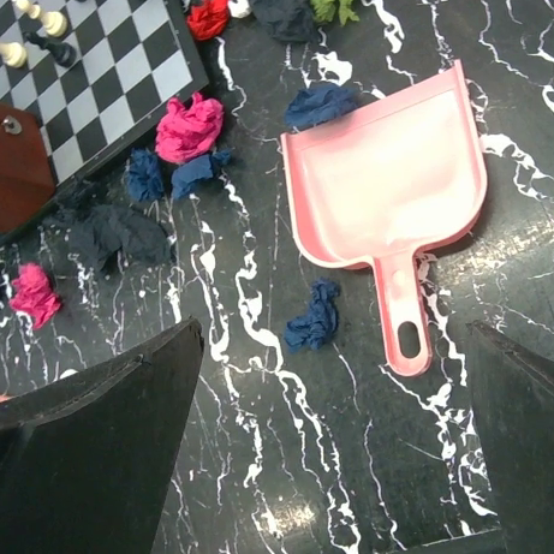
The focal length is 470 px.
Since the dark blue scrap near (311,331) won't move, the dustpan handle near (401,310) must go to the left in the image to meet it.
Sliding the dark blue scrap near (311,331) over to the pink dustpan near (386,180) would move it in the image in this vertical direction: up.
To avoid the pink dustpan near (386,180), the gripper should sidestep left.
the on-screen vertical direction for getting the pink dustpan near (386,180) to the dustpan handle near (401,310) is down
